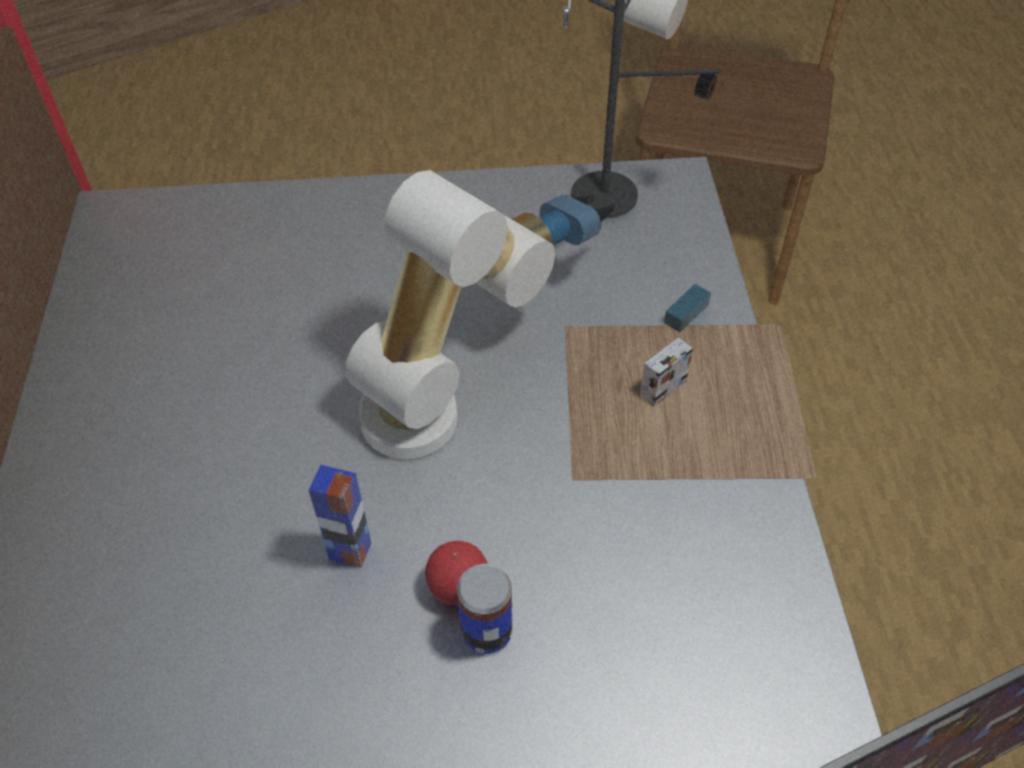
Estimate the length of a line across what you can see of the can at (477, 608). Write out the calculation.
Physical size ≈ 6.2 cm
Edges: (459, 609), (511, 608)
Size in pixels = sqrt((511 - 459)^2 + (609 - 608)^2) = 52 px
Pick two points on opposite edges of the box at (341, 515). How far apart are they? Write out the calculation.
Physical size ≈ 5.8 cm
Edges: (318, 521), (363, 511)
Size in pixels = sqrt((363 - 318)^2 + (521 - 511)^2) = 46 px
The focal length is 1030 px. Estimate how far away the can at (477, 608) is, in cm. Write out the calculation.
Distance = focal length * physical size / size in pixels = 1030 * 6.2 / 52 = 122.8 cm
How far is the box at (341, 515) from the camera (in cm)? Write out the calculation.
Distance = focal length * physical size / size in pixels = 1030 * 5.8 / 46 = 129.9 cm
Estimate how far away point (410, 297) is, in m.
1.358
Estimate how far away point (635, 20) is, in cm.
169.0
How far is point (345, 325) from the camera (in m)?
1.667
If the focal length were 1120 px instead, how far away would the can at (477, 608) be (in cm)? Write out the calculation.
Distance = focal length * physical size / size in pixels = 1120 * 6.2 / 52 = 133.5 cm
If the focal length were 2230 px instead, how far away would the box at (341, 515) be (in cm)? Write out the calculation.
Distance = focal length * physical size / size in pixels = 2230 * 5.8 / 46 = 281.2 cm
